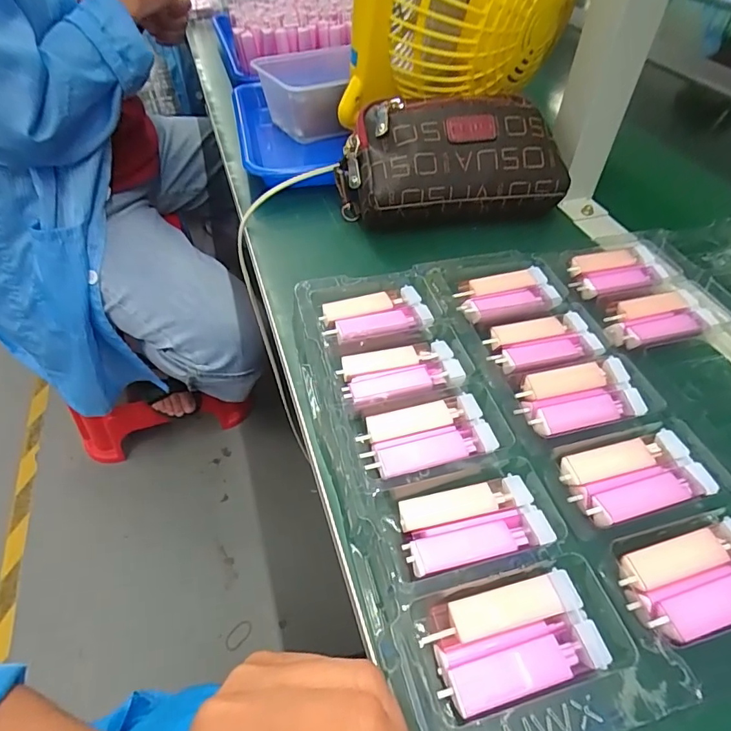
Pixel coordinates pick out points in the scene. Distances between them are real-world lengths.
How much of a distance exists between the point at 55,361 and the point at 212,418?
404mm

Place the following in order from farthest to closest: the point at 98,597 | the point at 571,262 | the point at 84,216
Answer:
the point at 98,597 > the point at 84,216 > the point at 571,262

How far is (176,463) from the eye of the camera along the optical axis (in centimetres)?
115.8

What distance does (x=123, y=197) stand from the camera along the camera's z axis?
0.798 metres

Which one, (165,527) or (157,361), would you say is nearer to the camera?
(157,361)

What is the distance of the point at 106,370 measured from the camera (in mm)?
836

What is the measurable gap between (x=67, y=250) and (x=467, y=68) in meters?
0.599

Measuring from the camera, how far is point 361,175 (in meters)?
0.407

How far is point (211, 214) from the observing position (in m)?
1.061

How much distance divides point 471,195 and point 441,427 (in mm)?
227

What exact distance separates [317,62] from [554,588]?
0.632 m

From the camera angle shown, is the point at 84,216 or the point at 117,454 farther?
the point at 117,454

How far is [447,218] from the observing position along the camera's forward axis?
1.411 feet

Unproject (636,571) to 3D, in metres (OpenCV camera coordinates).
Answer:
(0.127, 0.097, 0.227)

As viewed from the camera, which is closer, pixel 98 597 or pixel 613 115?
pixel 613 115

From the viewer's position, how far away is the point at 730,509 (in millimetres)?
245

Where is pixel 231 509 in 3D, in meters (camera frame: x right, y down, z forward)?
(-0.295, 0.318, 1.068)

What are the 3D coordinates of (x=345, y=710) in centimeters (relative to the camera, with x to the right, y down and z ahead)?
(-0.6, 10.2, 14.4)

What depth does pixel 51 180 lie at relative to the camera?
0.680m

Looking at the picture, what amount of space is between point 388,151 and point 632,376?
25.7cm

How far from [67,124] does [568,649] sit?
2.545 feet

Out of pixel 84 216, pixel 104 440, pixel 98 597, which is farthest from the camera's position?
pixel 104 440

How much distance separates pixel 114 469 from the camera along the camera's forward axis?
1.142 metres
